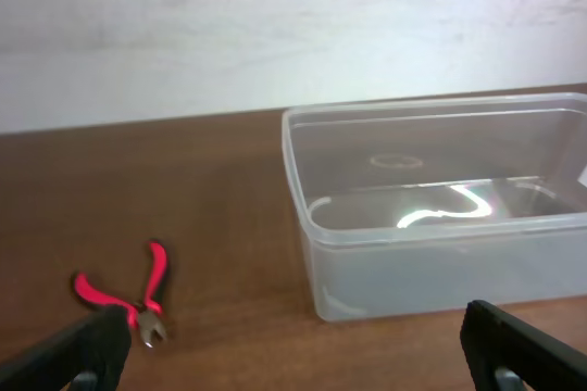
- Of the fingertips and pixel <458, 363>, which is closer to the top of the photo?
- the fingertips
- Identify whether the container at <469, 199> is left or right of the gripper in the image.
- right
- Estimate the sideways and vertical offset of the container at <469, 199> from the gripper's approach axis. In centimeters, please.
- right: 18.6cm, then down: 9.9cm
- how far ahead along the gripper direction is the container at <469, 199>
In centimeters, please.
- 27.3cm
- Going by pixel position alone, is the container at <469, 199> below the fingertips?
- no
